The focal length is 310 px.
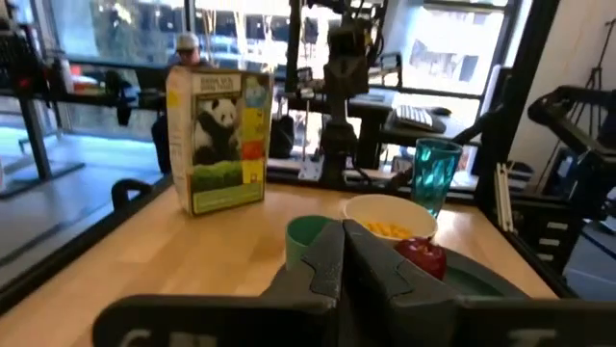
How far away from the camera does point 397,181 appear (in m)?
0.746

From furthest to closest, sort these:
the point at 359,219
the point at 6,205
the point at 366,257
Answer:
the point at 6,205
the point at 359,219
the point at 366,257

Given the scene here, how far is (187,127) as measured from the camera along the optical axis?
53.0 centimetres

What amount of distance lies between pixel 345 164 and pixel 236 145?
27.4 cm

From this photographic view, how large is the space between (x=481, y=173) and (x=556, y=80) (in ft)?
9.692

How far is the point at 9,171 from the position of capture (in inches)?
107.45

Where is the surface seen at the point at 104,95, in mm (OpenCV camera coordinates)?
(-1428, -559, 2134)

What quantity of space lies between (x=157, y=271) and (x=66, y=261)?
12.6cm

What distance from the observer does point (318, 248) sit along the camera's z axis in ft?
0.266

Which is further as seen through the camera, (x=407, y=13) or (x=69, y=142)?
(x=69, y=142)

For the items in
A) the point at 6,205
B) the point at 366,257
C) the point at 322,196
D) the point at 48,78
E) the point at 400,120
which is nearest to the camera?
the point at 366,257

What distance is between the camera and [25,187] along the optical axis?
8.327ft

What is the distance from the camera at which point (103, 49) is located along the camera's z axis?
3503mm

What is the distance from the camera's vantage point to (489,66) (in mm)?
3263

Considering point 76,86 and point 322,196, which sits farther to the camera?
point 76,86

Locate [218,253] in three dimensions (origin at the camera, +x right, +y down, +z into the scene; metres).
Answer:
(-0.147, 0.122, 0.492)

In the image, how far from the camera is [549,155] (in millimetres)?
3055

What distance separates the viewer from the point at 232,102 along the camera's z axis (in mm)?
569

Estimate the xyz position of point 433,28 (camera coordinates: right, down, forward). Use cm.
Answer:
(126.9, -153.2, 319.7)

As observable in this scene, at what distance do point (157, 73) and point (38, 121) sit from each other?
46.62 inches

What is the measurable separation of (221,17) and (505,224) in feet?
11.419

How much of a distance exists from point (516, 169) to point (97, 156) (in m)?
4.384
